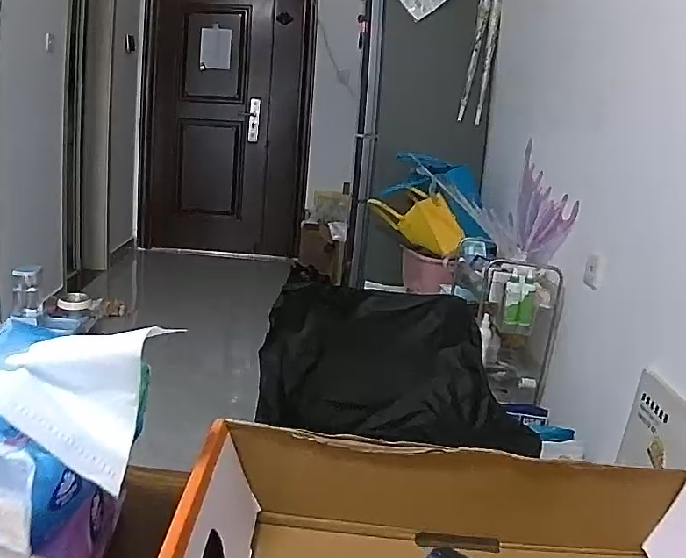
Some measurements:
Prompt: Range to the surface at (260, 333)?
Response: 3033 millimeters

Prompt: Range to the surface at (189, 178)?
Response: 4455 millimeters

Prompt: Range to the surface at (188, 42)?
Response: 4248 millimeters

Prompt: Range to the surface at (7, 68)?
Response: 2288 millimeters

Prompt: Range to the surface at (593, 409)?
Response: 1606 millimeters

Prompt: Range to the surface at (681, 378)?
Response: 1232 millimeters

